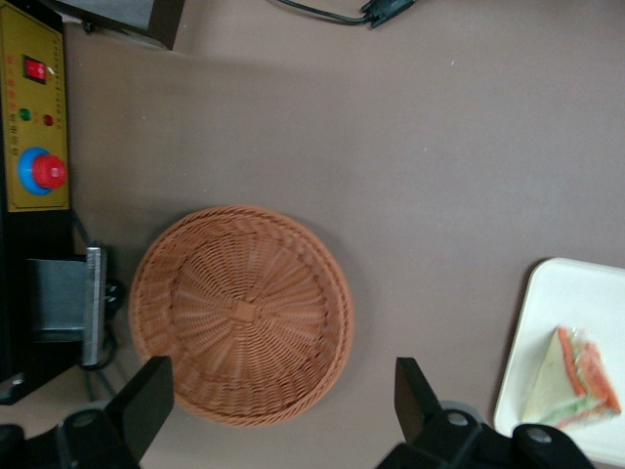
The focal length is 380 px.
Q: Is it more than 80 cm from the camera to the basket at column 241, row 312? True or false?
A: False.
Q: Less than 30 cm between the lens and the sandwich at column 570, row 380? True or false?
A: False.
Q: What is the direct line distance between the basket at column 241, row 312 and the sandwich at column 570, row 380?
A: 41.2 cm.
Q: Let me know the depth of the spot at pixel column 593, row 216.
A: 49.0 cm.
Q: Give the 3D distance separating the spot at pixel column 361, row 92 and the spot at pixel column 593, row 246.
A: 36.5 cm.
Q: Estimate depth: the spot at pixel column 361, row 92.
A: 49.0 cm.
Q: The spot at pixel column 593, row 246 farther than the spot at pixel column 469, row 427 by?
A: 39.6 cm.
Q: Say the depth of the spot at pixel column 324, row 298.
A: 51.0 cm.
